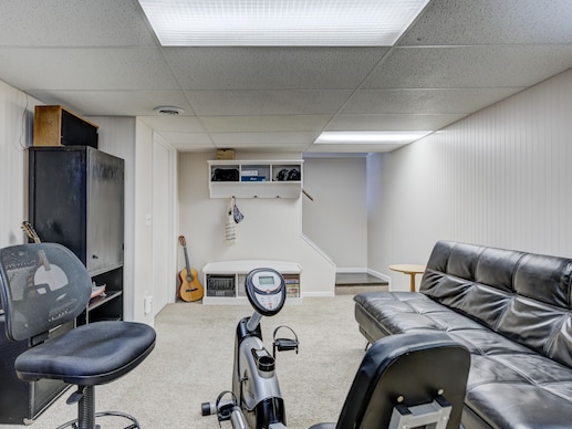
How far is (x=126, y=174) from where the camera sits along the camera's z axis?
2.95 metres

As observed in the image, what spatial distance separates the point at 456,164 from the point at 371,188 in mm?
2391

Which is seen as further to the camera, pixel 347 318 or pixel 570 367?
pixel 347 318

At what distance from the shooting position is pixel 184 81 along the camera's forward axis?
84.7 inches

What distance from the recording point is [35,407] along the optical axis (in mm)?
1796

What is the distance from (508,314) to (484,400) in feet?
3.22

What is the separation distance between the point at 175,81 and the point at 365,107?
1.62m

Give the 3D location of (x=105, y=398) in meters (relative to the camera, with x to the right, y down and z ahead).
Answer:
(-1.21, 1.23, 2.04)

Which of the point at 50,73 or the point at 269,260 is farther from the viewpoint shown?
the point at 269,260

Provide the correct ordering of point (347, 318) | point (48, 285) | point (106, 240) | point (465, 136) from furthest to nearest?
point (347, 318) → point (465, 136) → point (106, 240) → point (48, 285)

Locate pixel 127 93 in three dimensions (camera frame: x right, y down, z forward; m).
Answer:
(-1.23, -0.94, 2.35)

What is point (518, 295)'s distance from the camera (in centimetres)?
217

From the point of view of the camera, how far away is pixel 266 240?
15.8 feet

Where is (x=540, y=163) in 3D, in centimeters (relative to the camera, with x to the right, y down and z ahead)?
(182, -37, 237)

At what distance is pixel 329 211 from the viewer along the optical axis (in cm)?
606

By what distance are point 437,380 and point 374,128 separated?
10.7ft

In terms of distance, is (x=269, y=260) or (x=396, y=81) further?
(x=269, y=260)

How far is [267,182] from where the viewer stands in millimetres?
4678

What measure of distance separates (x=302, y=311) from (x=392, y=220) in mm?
1977

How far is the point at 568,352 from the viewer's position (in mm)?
1720

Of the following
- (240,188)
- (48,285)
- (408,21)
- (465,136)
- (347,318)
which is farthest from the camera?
(240,188)

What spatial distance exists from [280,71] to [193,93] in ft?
2.47

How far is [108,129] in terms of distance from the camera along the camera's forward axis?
2.95m
